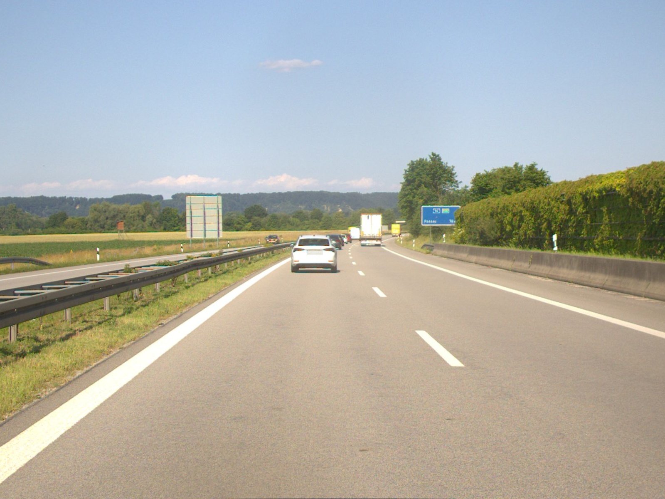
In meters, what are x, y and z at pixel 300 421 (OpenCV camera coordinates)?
(-0.27, 1.42, 11.80)

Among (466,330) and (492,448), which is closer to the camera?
(492,448)

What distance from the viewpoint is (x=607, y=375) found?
1564 cm

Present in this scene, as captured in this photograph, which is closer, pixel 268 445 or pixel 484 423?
pixel 268 445

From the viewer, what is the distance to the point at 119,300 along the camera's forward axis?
85.9 feet

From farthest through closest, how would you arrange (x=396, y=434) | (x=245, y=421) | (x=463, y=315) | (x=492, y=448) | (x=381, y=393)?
(x=463, y=315) > (x=381, y=393) > (x=245, y=421) > (x=396, y=434) > (x=492, y=448)

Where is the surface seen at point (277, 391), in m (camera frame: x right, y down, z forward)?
(-0.54, 1.40, 14.15)

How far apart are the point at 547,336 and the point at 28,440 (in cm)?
1189

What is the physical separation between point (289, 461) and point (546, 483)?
182cm

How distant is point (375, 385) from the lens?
571 inches

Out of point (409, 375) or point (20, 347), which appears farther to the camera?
point (20, 347)

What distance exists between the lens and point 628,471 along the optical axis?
30.9 ft

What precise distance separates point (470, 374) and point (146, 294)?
53.9 feet

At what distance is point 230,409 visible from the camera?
12540 millimetres

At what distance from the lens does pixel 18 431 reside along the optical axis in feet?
36.3

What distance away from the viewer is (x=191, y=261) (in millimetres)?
37719

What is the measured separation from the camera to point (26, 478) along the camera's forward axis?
9.06 metres

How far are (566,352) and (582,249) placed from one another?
32994 millimetres

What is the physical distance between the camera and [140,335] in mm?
20414

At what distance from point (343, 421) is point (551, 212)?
5356cm

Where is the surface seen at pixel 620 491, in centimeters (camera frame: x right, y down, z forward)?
(175, 146, 865)

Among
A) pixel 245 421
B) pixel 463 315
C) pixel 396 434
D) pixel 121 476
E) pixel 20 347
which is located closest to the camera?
pixel 121 476

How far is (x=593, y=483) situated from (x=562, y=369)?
737cm
